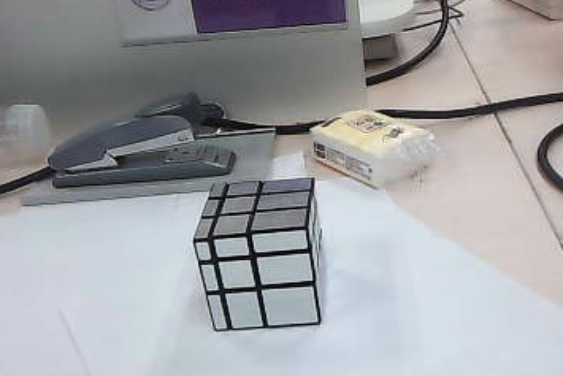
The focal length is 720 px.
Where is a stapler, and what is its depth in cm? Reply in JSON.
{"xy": [153, 145], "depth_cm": 53.1}
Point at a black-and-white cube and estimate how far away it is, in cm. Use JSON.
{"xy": [257, 232], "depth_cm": 35.1}
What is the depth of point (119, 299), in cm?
41.5
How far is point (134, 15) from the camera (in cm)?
57.2
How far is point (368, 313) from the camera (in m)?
0.377
